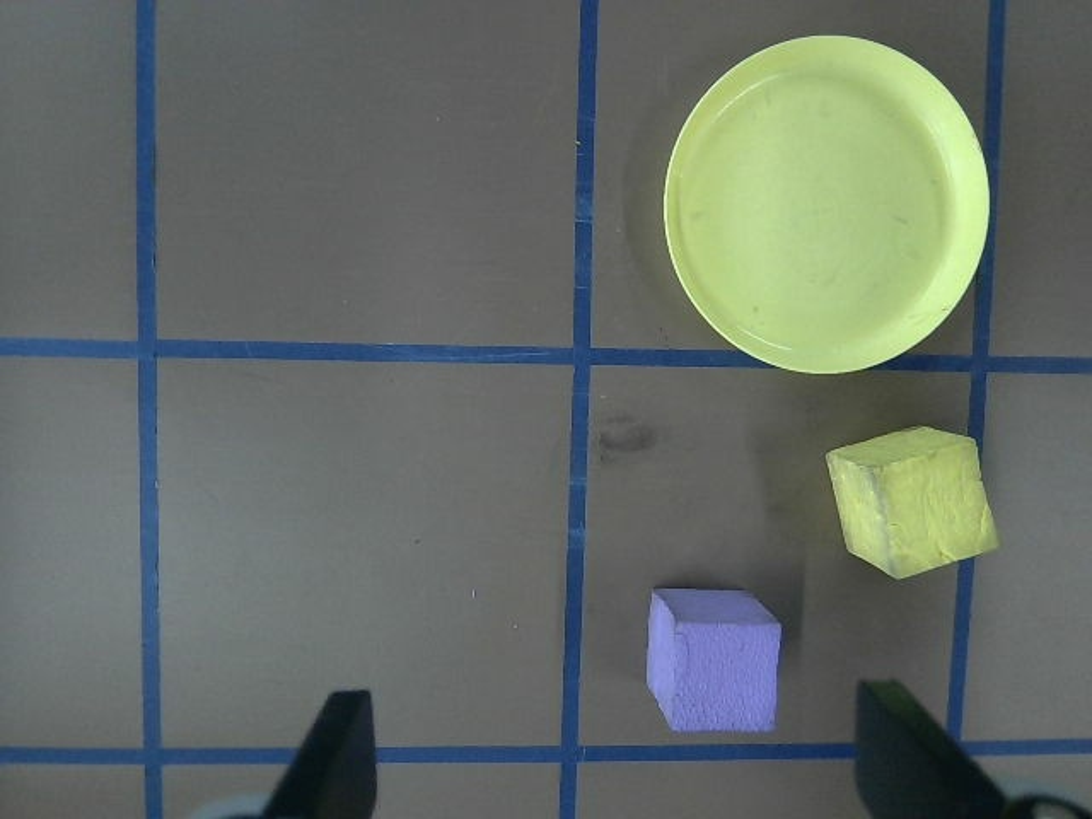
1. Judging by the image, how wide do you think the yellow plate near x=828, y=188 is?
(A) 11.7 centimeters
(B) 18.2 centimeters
(B) 18.2 centimeters
